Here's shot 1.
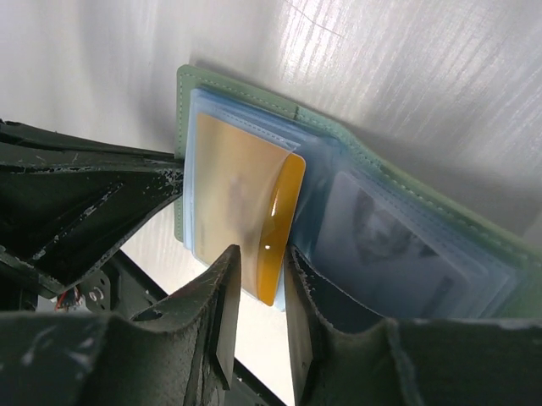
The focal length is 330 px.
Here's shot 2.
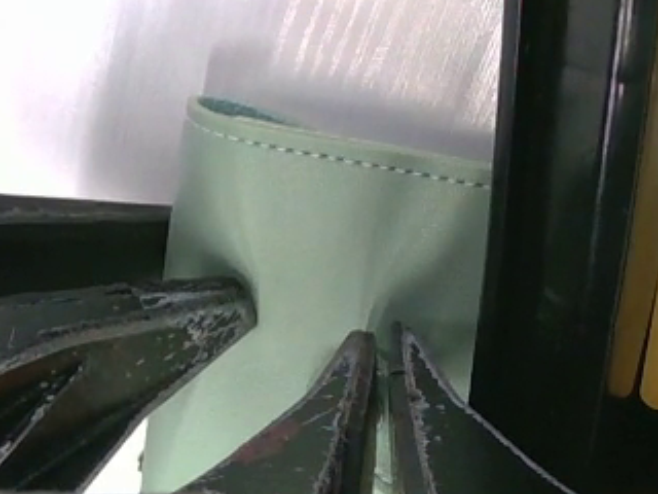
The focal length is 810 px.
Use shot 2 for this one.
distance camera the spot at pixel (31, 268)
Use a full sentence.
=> The estimated depth of the spot at pixel (31, 268) from the camera is 15.6 cm.
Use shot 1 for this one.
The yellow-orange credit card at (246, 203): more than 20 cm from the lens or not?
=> no
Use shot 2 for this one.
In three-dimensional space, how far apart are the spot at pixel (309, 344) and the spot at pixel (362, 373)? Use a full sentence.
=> Measured in 3D, the distance from the spot at pixel (309, 344) to the spot at pixel (362, 373) is 4.4 cm.
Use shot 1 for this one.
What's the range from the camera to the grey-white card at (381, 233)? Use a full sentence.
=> The grey-white card at (381, 233) appears at a camera distance of 11.8 cm.
